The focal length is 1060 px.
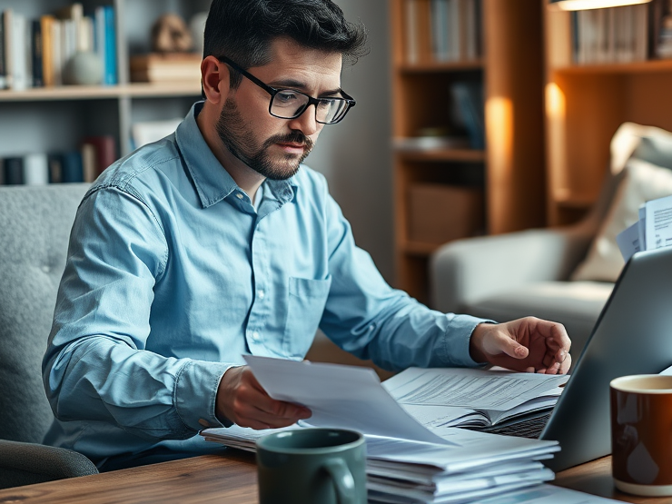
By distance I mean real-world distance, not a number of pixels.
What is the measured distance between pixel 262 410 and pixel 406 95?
3623 millimetres

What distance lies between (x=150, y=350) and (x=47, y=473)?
0.24 meters

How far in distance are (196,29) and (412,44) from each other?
36.7 inches

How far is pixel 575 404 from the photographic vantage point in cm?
96

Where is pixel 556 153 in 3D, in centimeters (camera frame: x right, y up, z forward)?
(82, 37, 389)

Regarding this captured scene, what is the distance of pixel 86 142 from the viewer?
396 cm

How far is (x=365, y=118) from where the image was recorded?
15.9ft

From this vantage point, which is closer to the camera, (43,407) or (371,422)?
(371,422)

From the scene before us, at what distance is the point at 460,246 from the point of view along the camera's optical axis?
3.35 meters

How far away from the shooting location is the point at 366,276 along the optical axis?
168cm

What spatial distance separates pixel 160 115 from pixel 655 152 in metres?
1.95

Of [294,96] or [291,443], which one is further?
[294,96]

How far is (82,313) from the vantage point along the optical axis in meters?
1.25

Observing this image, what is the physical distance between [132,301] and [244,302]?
26 cm

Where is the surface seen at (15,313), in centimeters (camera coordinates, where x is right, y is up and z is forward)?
(-46, -9, 156)

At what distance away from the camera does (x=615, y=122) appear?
4112 mm

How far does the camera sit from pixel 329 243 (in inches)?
65.9

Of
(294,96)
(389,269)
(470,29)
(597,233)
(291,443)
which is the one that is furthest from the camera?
(389,269)

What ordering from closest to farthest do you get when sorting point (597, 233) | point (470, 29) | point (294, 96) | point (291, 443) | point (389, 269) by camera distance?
1. point (291, 443)
2. point (294, 96)
3. point (597, 233)
4. point (470, 29)
5. point (389, 269)

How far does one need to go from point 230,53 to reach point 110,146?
2522mm

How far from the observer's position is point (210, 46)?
1.52 m

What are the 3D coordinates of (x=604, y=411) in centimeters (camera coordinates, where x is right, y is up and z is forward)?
(26, -15, 100)

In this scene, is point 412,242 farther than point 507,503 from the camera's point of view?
Yes
